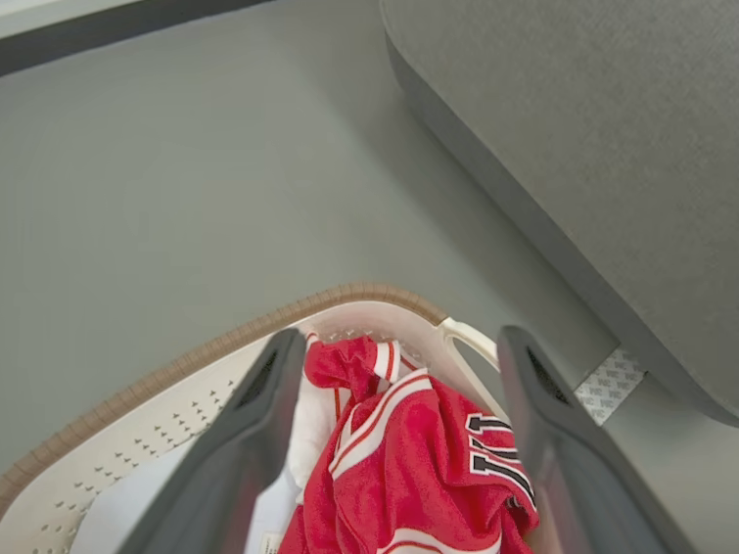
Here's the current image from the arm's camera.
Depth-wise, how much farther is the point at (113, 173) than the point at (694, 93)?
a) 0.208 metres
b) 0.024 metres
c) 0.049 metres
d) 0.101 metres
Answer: a
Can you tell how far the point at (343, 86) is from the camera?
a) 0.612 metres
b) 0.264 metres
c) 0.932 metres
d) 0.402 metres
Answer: a
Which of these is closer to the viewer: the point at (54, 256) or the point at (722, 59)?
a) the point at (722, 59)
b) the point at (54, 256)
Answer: a
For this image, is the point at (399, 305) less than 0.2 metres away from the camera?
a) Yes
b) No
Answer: b
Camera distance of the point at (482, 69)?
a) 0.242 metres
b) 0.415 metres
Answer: b
